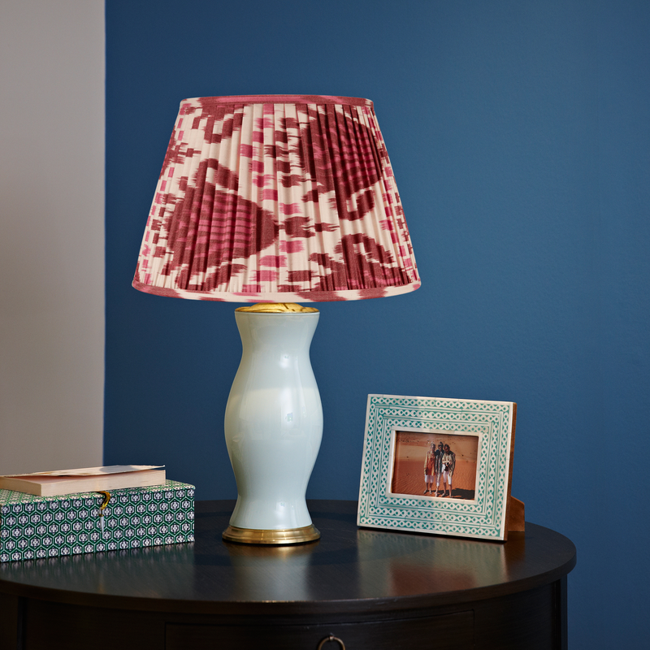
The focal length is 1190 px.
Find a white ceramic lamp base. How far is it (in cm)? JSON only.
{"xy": [274, 427], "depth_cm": 166.3}
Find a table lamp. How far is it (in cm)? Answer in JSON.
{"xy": [276, 254], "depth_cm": 155.3}
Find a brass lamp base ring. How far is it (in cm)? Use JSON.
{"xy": [271, 535], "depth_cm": 168.1}
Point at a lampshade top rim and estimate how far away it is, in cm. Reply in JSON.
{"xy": [279, 100], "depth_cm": 160.1}
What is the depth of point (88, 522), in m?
1.62
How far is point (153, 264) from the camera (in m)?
1.63
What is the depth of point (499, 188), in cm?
224.4
